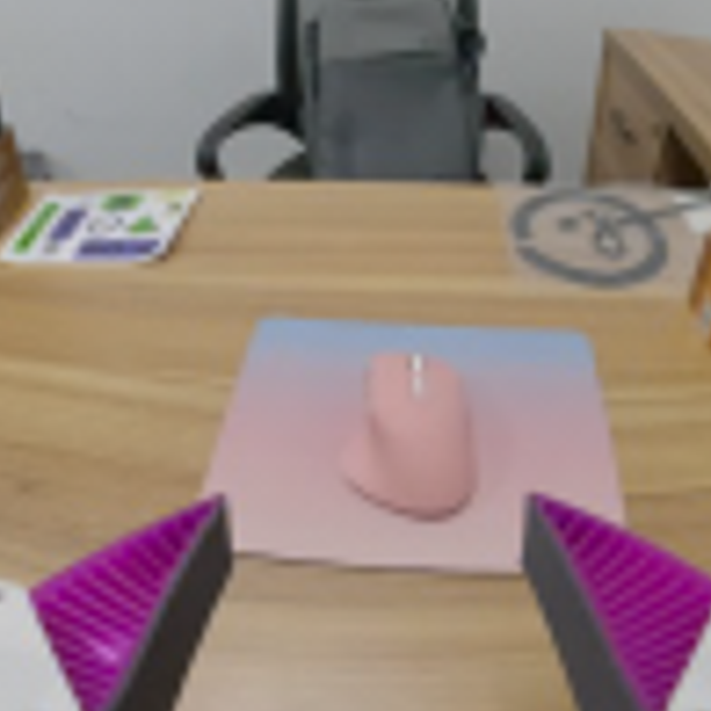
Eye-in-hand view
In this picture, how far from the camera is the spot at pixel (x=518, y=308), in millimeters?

Close to 520 mm.

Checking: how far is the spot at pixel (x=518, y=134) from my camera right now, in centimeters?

Estimated at 108.7 cm.

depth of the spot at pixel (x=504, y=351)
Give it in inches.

Somewhere near 19.0 in.

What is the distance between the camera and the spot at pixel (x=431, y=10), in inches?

Maybe 43.5 in.

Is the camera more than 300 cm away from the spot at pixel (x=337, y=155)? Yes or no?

No

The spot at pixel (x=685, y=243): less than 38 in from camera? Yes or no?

Yes

